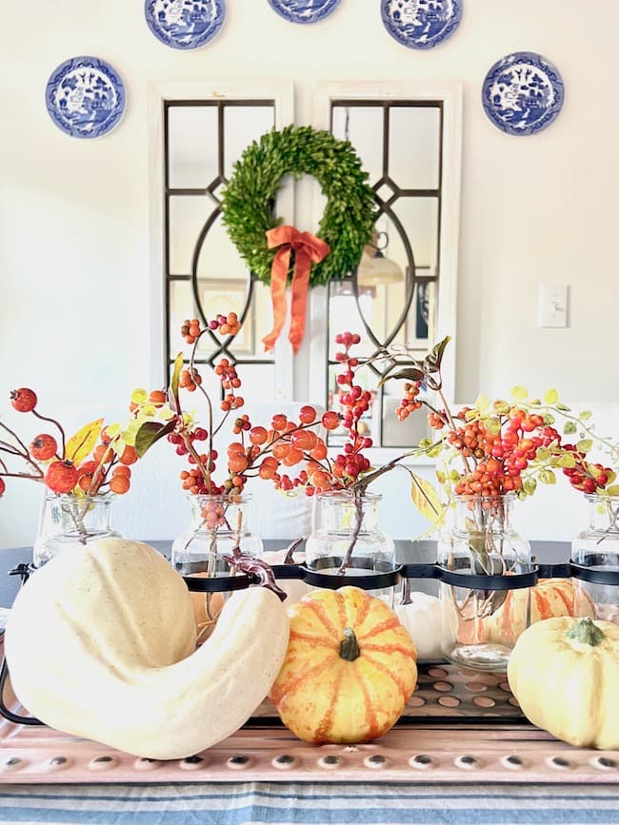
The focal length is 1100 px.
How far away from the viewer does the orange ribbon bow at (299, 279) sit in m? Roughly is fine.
2.9
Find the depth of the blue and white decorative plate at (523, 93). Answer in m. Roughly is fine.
2.9
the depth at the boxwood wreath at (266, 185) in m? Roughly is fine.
2.9
